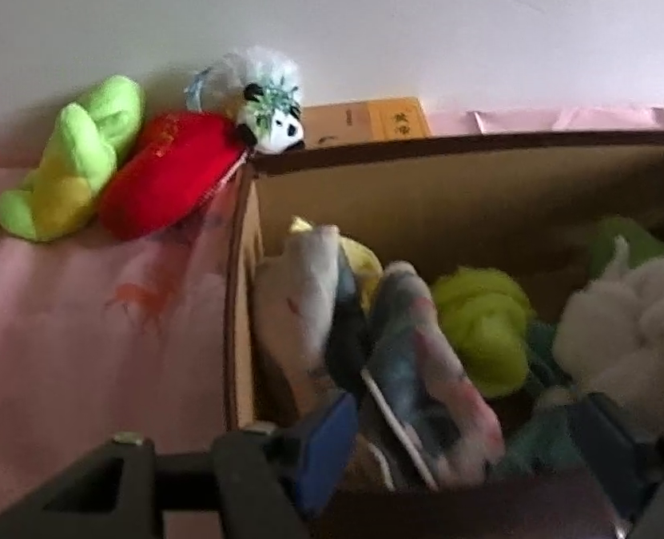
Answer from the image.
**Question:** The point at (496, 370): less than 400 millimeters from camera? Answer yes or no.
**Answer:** Yes

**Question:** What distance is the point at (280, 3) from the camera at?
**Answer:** It's roughly 551 millimeters from the lens.

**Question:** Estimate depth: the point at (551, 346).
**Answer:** Approximately 297 millimeters.

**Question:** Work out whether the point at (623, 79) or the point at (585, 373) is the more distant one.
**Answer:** Looks like the point at (623, 79).

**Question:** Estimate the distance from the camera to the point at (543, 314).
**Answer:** Its depth is about 368 millimeters.

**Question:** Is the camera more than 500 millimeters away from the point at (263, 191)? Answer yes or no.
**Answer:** No

